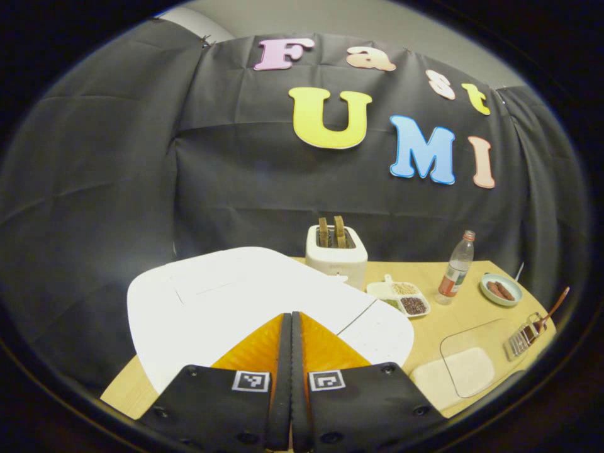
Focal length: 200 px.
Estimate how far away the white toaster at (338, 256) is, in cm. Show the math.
Actual size: about 13.4 cm
Endpoints: (305, 252), (366, 260)
Size in the image = sqrt((366 - 305)^2 + (260 - 252)^2) = 62 px
Distance = focal length * actual size / size in the image = 200 * 13.4 / 62 = 43.2 cm
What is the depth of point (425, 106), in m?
0.57
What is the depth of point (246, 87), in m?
0.68
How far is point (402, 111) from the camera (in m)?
0.61
